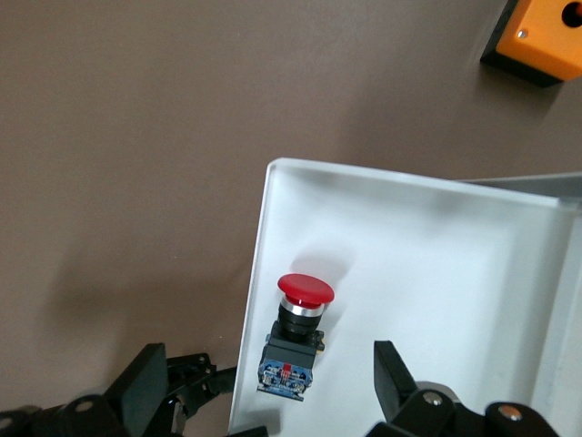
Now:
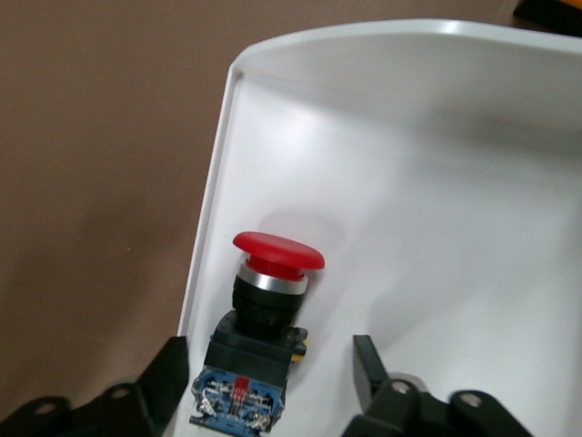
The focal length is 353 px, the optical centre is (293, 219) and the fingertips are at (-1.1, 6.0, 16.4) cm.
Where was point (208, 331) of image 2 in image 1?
[265, 332]
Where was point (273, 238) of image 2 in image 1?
[302, 282]
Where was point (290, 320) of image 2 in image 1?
[314, 329]
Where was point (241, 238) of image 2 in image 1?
[282, 284]
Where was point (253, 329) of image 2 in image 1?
[292, 336]
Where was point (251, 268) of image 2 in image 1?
[289, 301]
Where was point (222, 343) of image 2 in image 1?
[273, 346]
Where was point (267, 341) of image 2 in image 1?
[301, 343]
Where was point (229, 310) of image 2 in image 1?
[274, 321]
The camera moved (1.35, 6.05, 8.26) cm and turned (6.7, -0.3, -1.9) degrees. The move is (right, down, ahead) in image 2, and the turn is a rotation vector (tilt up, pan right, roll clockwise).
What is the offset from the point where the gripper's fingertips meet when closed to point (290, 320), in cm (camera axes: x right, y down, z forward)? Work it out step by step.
Match in image 1: (314, 329)
Lens distortion: small
Corrected for the turn = (314, 329) rotated by (-6.7, 0.3, 1.9) degrees = (312, 377)
Disparity in y = 377 − 320 = 57 px
Pixels from centre = 377 − 219 = 158 px
Depth = (focal length × move down − pixels from centre × move ahead) / disparity = (353 × 6.05 − 158 × 8.26) / 57 = (2135.65 − 1305.08) / 57 = 830.57 / 57 = 14.6 cm
Right of the camera = (x − centre x) × depth / focal length = (290 − 293) × 14.6 / 353 = -0.1 cm
Down from the camera = (y − centre y) × depth / focal length = (320 − 219) × 14.6 / 353 = 4.2 cm
From the fingertips = (right, down, depth) − fingertips = (-0.1, 4.2, 14.6) − (-1.1, 6.0, 16.4) = (1.0, -1.8, -1.8) cm
Between the fingers? no
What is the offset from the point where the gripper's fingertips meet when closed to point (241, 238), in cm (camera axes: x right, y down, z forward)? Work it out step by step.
Match in image 1: (282, 284)
Lens distortion: small
Corrected for the turn = (282, 284) rotated by (-6.7, 0.3, 1.9) degrees = (281, 327)
Disparity in y = 327 − 238 = 89 px
Pixels from centre = 327 − 219 = 108 px
Depth = (focal length × move down − pixels from centre × move ahead) / disparity = (353 × 6.05 − 108 × 8.26) / 89 = (2135.65 − 892.08) / 89 = 1243.57 / 89 = 14.0 cm
Right of the camera = (x − centre x) × depth / focal length = (241 − 293) × 14.0 / 353 = -2.1 cm
Down from the camera = (y − centre y) × depth / focal length = (238 − 219) × 14.0 / 353 = 0.8 cm
From the fingertips = (right, down, depth) − fingertips = (-2.1, 0.8, 14.0) − (-1.1, 6.0, 16.4) = (-1.0, -5.2, -2.4) cm
Between the fingers? no
